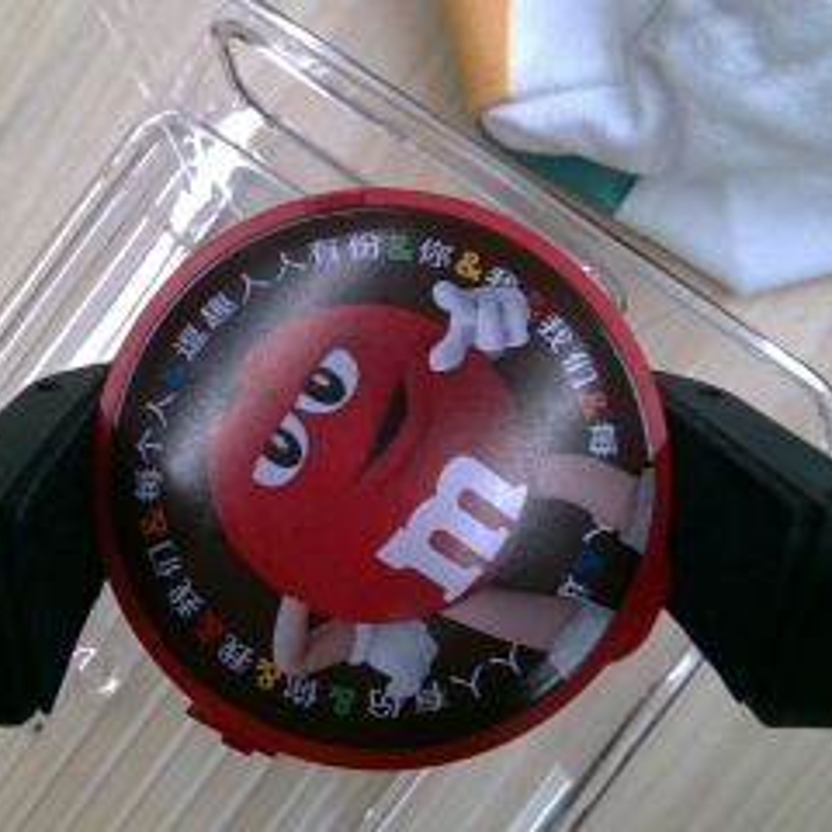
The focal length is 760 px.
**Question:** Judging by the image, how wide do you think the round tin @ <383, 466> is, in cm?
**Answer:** Approximately 5.8 cm.

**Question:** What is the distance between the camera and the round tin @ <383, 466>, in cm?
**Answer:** Looks like 7.4 cm.

